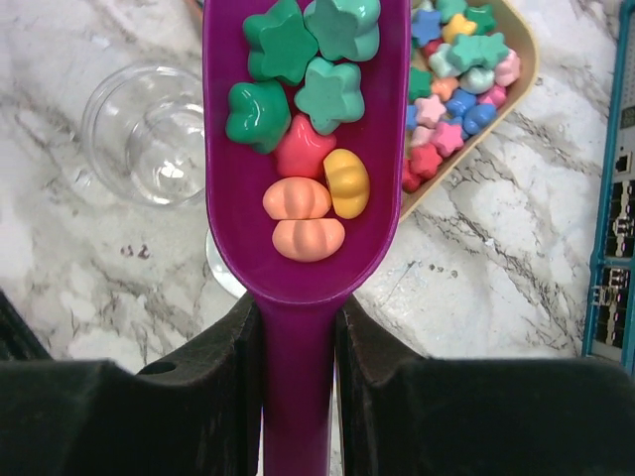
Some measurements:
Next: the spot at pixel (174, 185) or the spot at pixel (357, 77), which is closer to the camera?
The spot at pixel (357, 77).
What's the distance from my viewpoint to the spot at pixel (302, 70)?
11.9 cm.
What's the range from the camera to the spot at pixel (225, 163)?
12.4 cm.
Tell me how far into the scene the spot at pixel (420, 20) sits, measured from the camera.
26.3 cm.
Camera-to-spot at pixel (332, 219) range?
13.3 cm.
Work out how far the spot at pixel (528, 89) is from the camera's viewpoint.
25.8 cm.
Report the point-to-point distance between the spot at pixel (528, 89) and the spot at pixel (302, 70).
20.7 cm.
